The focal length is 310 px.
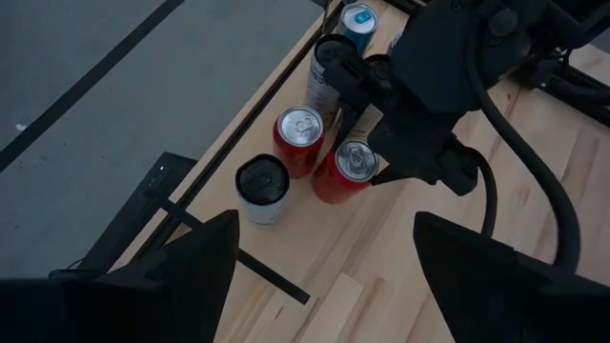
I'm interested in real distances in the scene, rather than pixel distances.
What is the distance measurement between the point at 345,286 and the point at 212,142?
3.606ft

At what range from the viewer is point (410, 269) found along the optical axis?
497mm

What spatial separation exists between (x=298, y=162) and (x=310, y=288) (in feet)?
0.666

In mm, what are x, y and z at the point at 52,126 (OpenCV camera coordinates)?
(-1130, -215, 1358)

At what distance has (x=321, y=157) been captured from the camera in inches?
19.47

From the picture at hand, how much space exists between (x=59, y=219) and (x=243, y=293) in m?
1.204

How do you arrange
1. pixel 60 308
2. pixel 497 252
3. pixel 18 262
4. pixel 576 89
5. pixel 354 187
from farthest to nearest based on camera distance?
pixel 18 262 → pixel 576 89 → pixel 354 187 → pixel 497 252 → pixel 60 308

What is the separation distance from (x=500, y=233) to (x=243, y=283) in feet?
1.447

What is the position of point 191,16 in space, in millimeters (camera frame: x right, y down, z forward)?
(-608, -829, 1608)

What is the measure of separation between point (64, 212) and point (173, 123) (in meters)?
0.573

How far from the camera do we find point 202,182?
488 millimetres

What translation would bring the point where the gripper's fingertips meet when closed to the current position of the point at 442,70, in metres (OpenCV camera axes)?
(0.073, -0.083, 0.078)

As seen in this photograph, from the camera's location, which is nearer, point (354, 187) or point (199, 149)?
point (354, 187)

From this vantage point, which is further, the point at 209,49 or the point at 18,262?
the point at 209,49

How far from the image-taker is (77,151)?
1333 millimetres

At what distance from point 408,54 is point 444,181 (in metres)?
0.144

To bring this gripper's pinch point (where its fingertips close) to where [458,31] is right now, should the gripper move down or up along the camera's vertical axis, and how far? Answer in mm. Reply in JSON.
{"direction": "up", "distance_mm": 101}

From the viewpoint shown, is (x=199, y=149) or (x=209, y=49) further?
(x=209, y=49)

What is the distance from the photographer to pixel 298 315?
45.9cm

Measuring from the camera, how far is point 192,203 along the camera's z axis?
45.0 cm

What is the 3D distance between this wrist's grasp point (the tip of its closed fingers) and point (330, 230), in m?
0.401

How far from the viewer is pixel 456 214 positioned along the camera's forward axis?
53.3 cm

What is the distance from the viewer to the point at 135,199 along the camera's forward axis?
32.12 inches

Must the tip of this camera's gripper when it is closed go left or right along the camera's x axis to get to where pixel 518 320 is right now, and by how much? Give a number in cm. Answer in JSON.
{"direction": "right", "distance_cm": 3.5}

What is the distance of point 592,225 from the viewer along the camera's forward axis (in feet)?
1.813

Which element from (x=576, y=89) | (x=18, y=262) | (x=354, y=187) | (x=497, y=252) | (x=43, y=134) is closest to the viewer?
(x=497, y=252)

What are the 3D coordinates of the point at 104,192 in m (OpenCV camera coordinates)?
(-0.856, 0.077, 1.293)
